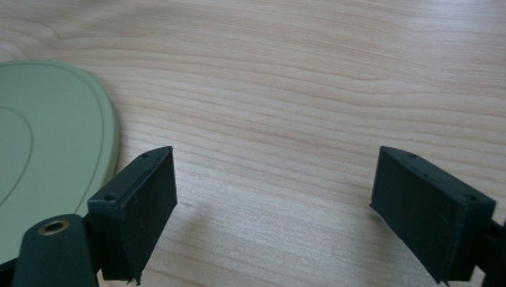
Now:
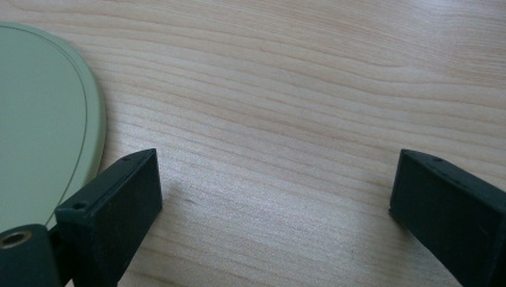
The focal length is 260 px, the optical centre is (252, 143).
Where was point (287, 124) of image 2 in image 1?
[275, 135]
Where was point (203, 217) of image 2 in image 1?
[200, 218]
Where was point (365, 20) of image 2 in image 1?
[350, 40]
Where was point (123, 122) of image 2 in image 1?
[133, 138]
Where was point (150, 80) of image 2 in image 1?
[158, 102]
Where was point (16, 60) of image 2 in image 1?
[48, 90]
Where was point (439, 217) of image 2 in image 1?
[405, 210]
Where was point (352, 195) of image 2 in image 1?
[334, 196]
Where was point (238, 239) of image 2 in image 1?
[229, 237]
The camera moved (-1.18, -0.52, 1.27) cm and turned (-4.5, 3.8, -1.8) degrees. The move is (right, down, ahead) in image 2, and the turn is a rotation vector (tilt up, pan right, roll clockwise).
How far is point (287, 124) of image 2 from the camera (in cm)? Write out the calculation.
Match in image 1: (275, 135)
Lens distortion: small
Without the rotation = (275, 135) rotated by (4.5, -3.8, 1.8) degrees = (258, 115)
Parallax in x = 258 - 287 = -29 px
Pixels from centre = 258 - 252 = 6 px
Depth = (focal length * move right - pixels from centre * move ahead) / parallax = (260 * (-1.18) - 6 * 1.27) / (-29) = (-306.8 - 7.62) / (-29) = -314.42 / (-29) = 10.8 cm
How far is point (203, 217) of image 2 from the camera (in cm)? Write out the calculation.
Match in image 1: (200, 218)
Lens distortion: small
Without the rotation = (200, 218) rotated by (4.5, -3.8, 1.8) degrees = (181, 195)
Parallax in x = 181 - 203 = -22 px
Pixels from centre = 181 - 252 = -71 px
Depth = (focal length * move right - pixels from centre * move ahead) / parallax = (260 * (-1.18) - (-71) * 1.27) / (-22) = (-306.8 - (-90.17)) / (-22) = -216.63 / (-22) = 9.8 cm
